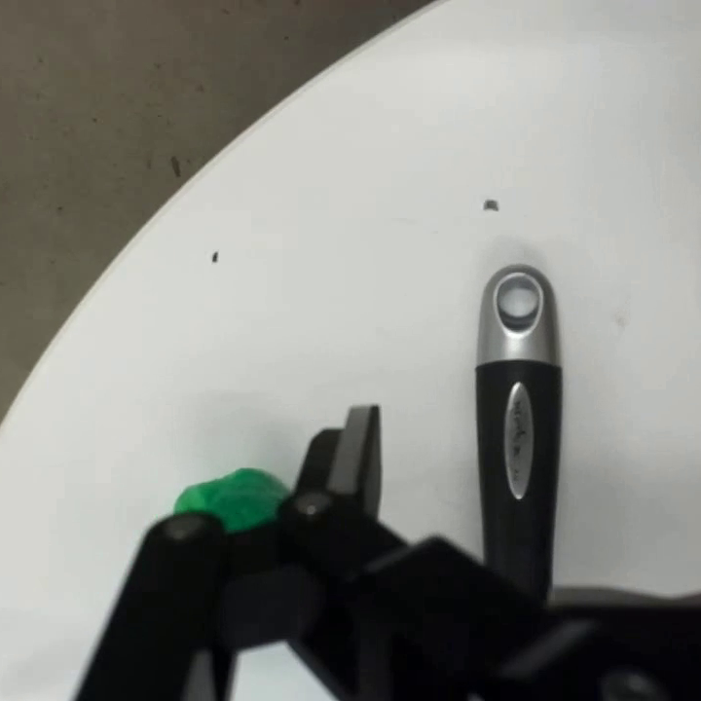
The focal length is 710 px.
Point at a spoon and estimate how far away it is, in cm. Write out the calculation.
Pixel: (516, 438)
Edges: (478, 432), (559, 432)
Apparent size = 559 − 478 = 81 px
Real size ≈ 2.6 cm
Depth = focal length × real size ÷ apparent size = 710 × 2.6 ÷ 81 = 22.8 cm
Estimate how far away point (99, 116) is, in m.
1.04
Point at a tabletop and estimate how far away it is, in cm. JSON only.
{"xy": [342, 243], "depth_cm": 25.6}
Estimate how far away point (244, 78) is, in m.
0.99
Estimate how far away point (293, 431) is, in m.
0.27
